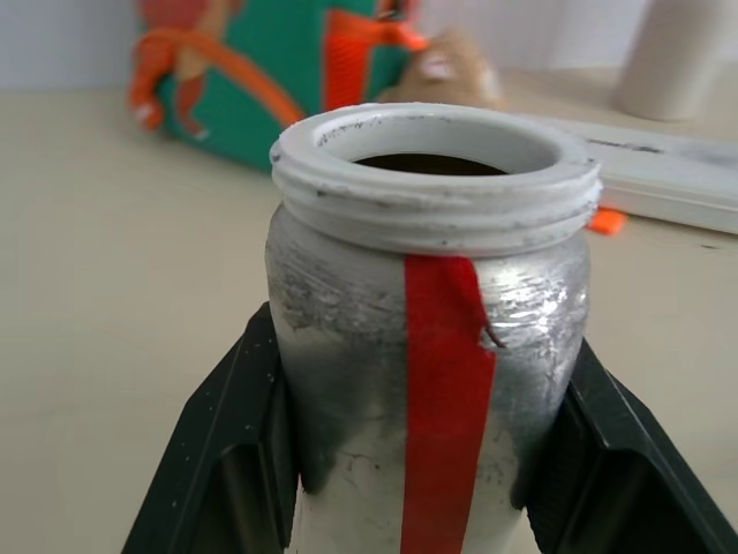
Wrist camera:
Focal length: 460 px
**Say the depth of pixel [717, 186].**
~28.0cm

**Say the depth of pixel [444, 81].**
~28.1cm

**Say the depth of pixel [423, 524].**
~6.6cm

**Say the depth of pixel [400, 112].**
~7.1cm

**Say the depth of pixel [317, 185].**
~5.3cm

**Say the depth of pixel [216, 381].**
~6.6cm

